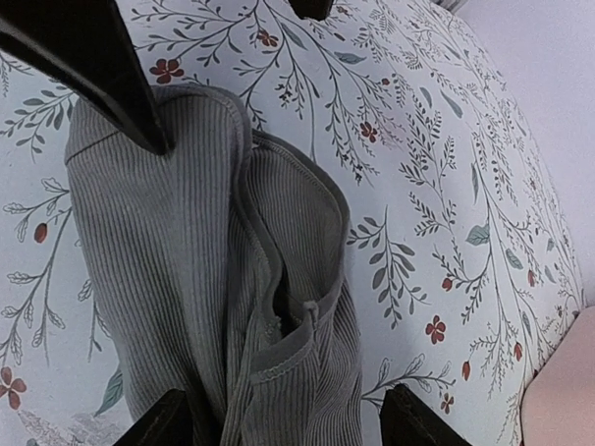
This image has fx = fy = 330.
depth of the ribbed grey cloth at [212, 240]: 11 cm
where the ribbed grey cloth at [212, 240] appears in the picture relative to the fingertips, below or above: above
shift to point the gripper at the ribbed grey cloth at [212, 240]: left 2 cm, up 4 cm
